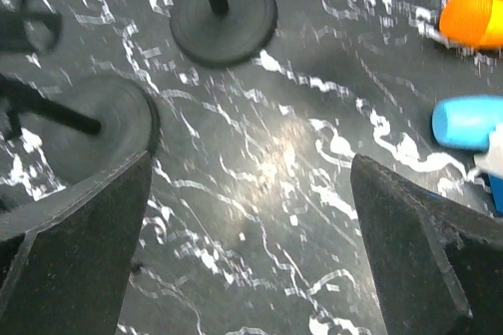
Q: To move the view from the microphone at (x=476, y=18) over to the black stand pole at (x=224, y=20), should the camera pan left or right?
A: Left
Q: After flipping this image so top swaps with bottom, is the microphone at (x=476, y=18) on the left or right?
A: Right
